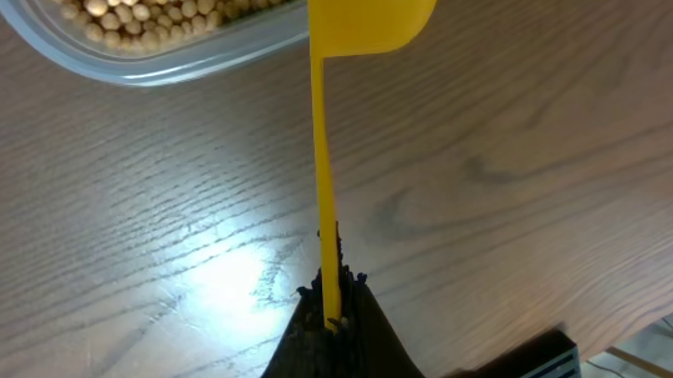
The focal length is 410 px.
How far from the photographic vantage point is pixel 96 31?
0.147 metres

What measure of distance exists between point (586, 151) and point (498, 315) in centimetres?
15.1

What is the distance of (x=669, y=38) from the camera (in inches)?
11.90

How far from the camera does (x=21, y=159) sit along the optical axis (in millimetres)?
203

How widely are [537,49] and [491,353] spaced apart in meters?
0.258

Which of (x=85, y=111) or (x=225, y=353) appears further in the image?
(x=225, y=353)

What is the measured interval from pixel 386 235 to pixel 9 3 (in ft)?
0.766

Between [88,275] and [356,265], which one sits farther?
[356,265]

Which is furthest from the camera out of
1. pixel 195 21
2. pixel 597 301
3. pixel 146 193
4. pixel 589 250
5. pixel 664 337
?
pixel 664 337

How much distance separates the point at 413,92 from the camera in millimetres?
256

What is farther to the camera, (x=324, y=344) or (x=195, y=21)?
(x=195, y=21)

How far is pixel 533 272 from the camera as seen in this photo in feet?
1.134

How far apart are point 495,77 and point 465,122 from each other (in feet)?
0.115

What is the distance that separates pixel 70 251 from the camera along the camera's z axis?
0.226 meters

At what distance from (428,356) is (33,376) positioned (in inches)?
11.10

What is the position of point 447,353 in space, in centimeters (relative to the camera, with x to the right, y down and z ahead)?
(9.4, 13.9, 34.8)

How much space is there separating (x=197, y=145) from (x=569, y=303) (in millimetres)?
349

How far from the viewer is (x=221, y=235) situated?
0.822ft

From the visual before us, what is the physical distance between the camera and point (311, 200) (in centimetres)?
26.1

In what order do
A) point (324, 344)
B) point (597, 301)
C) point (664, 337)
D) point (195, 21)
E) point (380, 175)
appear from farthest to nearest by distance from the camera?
point (664, 337) → point (597, 301) → point (380, 175) → point (195, 21) → point (324, 344)

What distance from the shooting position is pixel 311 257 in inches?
10.85

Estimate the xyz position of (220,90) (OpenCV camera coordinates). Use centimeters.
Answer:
(-6.4, -5.5, 22.1)

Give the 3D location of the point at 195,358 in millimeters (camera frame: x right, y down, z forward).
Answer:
(-96, 116, 275)
